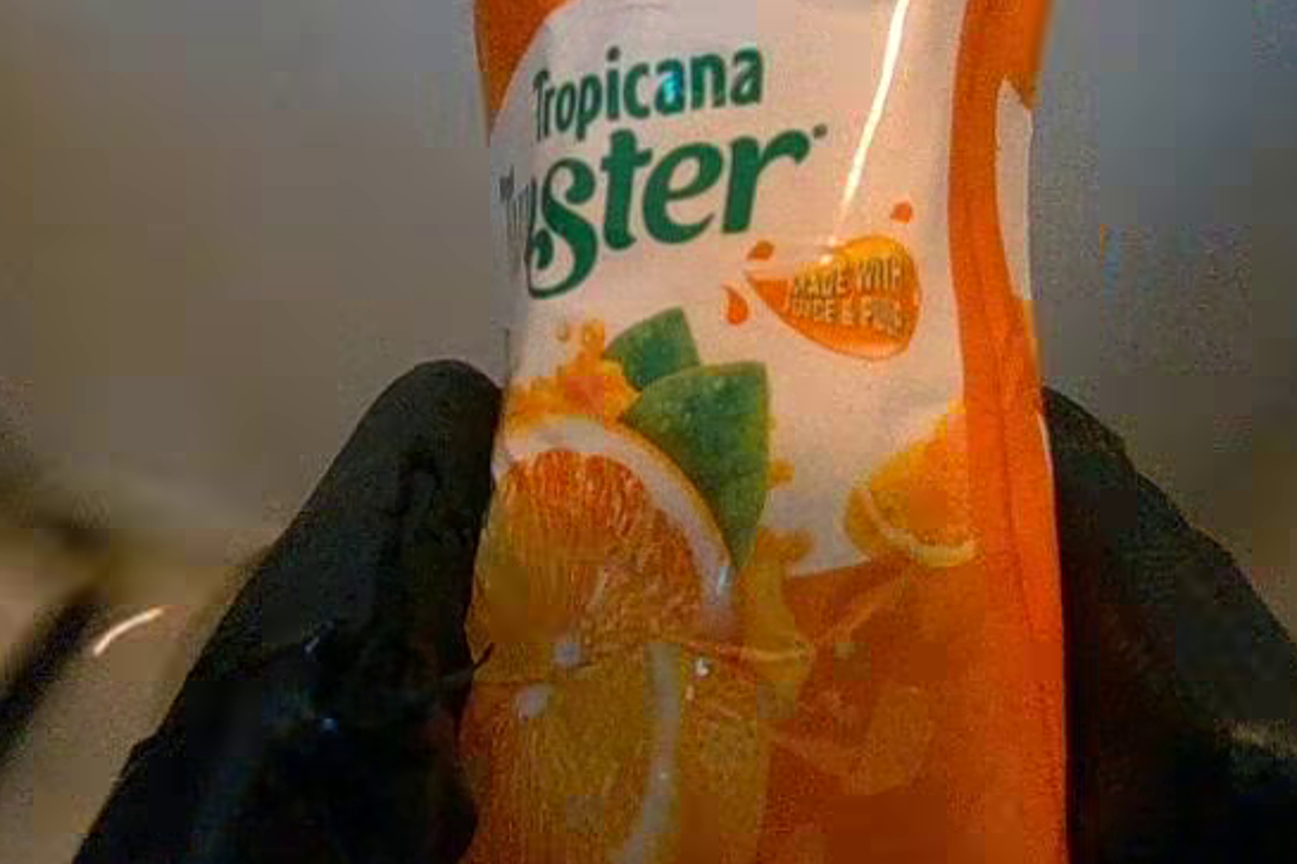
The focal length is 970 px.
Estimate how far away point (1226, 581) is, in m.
0.064
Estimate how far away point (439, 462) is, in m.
0.077
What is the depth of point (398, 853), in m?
0.062
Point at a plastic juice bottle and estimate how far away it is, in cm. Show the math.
Position in the image: (767, 610)
Opposite edges: (510, 337), (1034, 337)
Size in the image = 1034 − 510 = 524 px
Actual size ≈ 3.8 cm
Depth = focal length × actual size / size in the image = 970 × 3.8 / 524 = 7.0 cm
